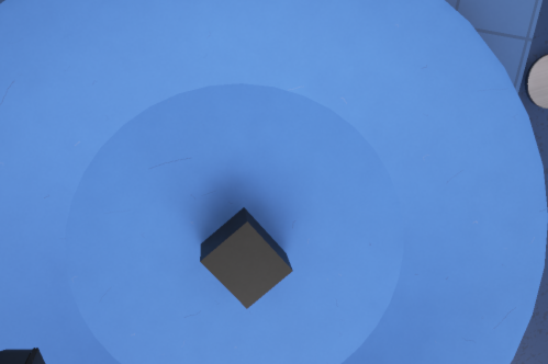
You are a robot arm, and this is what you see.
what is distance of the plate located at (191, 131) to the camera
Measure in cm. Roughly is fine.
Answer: 18 cm
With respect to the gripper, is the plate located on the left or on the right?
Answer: Left
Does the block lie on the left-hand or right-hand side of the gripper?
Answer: Left
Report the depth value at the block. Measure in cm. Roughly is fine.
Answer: 18 cm
